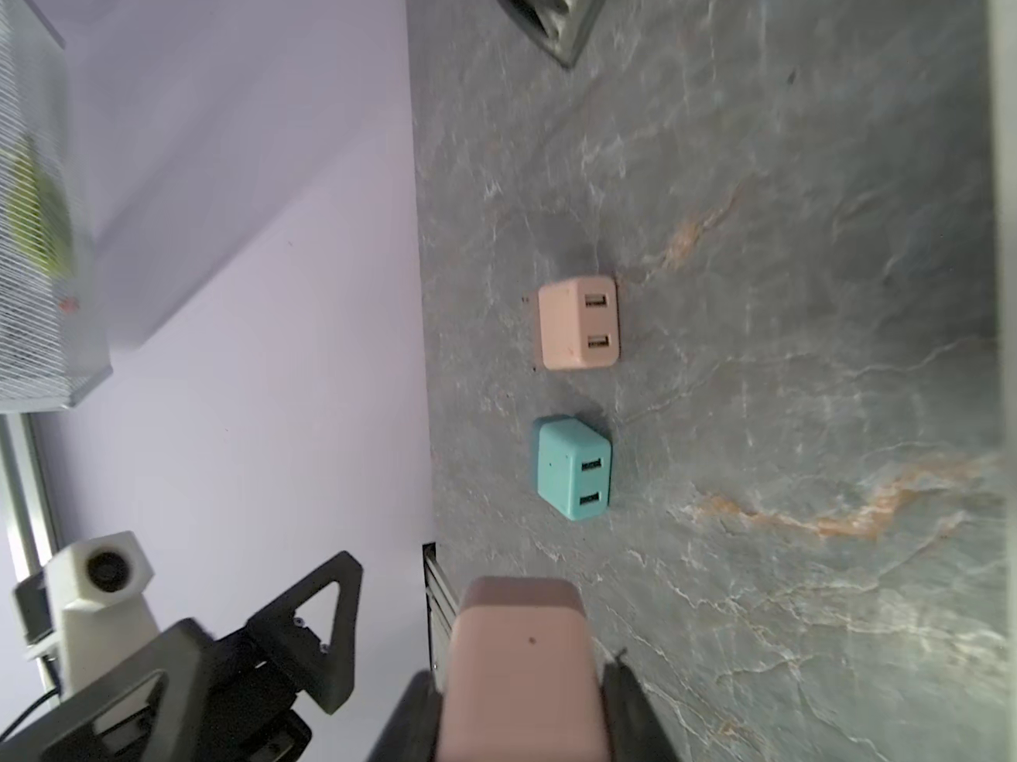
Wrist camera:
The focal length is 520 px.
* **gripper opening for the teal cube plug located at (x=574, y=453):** 4 centimeters
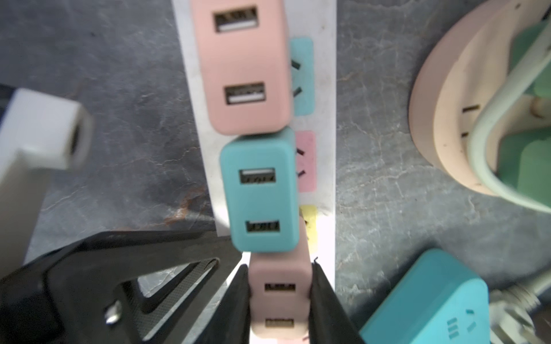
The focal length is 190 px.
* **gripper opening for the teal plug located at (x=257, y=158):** 3 centimeters
